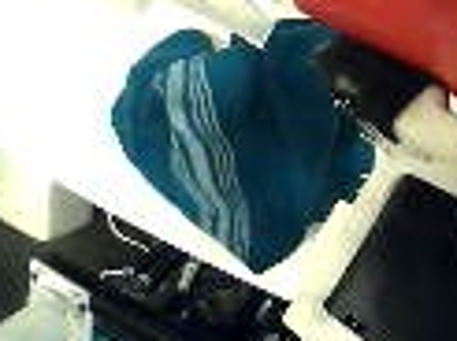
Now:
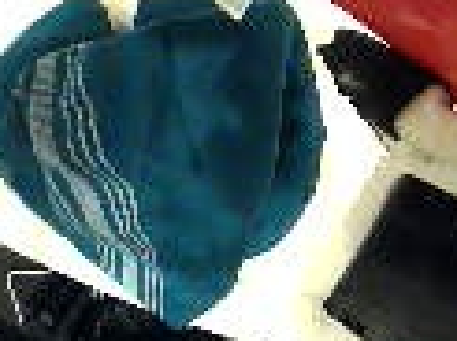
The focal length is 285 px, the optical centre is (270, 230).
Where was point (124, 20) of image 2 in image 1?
[220, 44]
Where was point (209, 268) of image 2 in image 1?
[287, 221]
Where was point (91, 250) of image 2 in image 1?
[196, 209]
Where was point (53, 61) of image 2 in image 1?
[181, 65]
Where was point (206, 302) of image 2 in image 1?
[283, 252]
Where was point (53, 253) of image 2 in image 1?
[159, 220]
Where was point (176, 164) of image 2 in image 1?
[266, 138]
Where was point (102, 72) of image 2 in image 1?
[218, 72]
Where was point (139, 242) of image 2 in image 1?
[235, 200]
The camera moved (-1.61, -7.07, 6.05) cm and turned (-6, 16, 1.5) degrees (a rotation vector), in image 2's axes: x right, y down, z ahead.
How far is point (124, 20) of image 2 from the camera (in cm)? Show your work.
In image 1: (220, 44)
Lens distortion: too large to triangulate
Estimated depth ≈ 19.8 cm
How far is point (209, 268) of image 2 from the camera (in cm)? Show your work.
In image 1: (287, 221)
Lens distortion: small
Without the rotation = (287, 221) rotated by (6, -16, -1.5) degrees = (205, 191)
Disparity in y = 191 − 268 = -77 px
Pixels from centre = 191 − 230 = -39 px
Depth = (focal length × move down − pixels from centre × move ahead) / disparity = (285 × (-7.07) − (-39) × 6.05) / (-77) = (-2014.95 − (-235.95)) / (-77) = -1779 / (-77) = 23.1 cm
